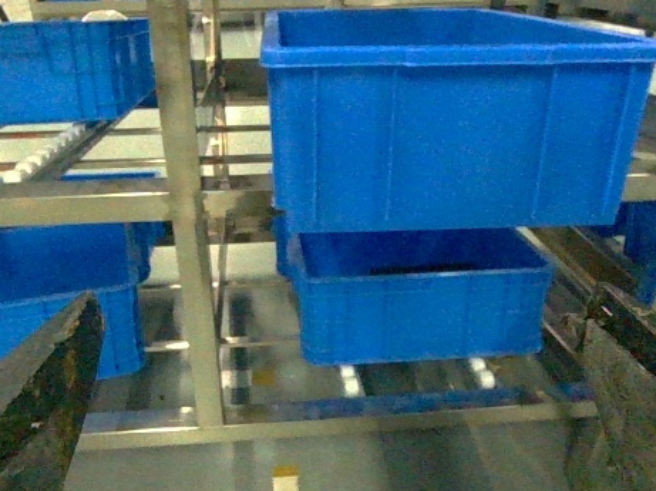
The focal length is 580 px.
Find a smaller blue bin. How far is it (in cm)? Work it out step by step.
Position in the image: (387, 298)
Endpoints: (298, 300), (546, 294)
Span in pixels = √((546 - 298)² + (300 - 294)²) = 248 px
Actual span ≈ 41.6 cm
Distance from the camera = focal length · actual span / span in pixels = 580 · 41.6 / 248 = 97.3 cm
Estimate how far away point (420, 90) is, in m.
0.479
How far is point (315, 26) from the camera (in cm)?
90.7
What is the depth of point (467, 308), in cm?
96.7
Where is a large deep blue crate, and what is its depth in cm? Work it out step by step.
Position in the image: (33, 71)
Endpoints: (30, 23), (35, 122)
Span in pixels = √((35 - 30)² + (122 - 23)²) = 99 px
Actual span ≈ 15.6 cm
Distance from the camera = focal length · actual span / span in pixels = 580 · 15.6 / 99 = 91.4 cm
